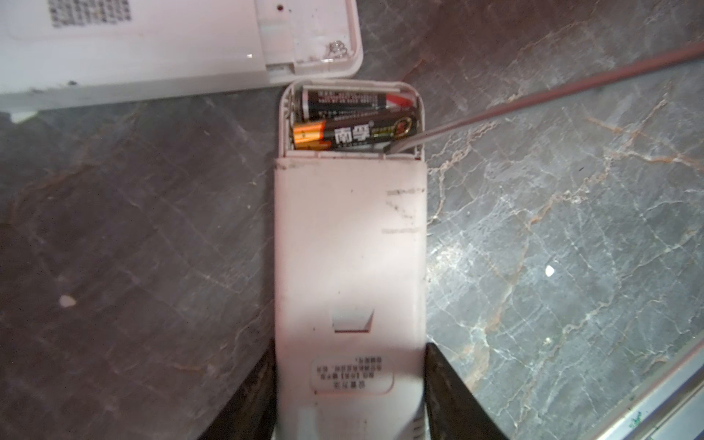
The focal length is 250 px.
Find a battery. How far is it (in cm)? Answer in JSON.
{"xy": [338, 133], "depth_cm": 8.6}
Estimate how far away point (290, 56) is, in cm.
8.4
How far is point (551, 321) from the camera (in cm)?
11.7
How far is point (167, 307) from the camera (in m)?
0.09
